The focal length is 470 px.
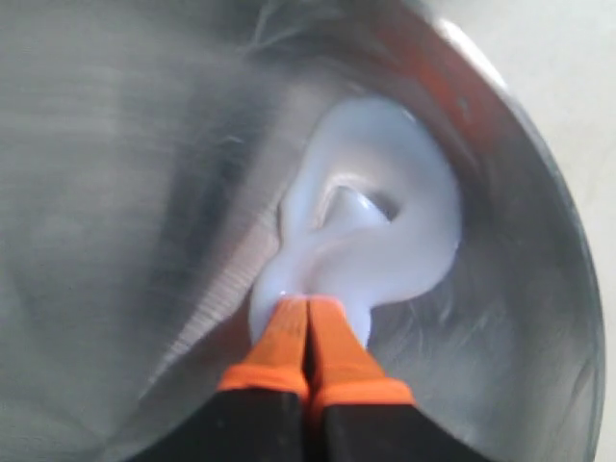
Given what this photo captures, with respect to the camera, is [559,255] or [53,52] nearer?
[53,52]

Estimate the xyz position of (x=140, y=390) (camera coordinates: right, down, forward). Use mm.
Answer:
(-43, 47, 124)

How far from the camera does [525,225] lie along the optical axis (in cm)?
12.8

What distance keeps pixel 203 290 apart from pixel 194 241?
13 millimetres

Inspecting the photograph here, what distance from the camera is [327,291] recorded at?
123 millimetres

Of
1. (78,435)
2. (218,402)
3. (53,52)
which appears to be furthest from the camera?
(78,435)

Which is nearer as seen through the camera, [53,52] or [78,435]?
[53,52]

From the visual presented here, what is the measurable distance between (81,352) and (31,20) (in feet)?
0.254

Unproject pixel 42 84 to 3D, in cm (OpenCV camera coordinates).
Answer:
(-5.7, -2.7, 10.4)

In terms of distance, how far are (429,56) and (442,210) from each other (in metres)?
0.039

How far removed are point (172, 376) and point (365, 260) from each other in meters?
0.059

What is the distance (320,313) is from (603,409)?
0.106 meters

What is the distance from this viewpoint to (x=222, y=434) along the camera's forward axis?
2.48 inches

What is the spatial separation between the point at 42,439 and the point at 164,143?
8.2 centimetres

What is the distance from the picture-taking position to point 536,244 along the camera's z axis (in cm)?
12.9

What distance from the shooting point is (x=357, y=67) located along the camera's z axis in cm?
11.2

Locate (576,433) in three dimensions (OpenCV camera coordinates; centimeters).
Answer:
(8.0, 6.6, 14.1)

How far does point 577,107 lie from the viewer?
0.127m

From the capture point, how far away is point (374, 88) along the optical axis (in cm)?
11.4

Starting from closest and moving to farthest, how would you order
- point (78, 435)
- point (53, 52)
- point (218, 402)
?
point (218, 402) → point (53, 52) → point (78, 435)

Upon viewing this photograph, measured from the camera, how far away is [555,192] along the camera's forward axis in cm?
12.8

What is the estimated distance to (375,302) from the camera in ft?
0.417
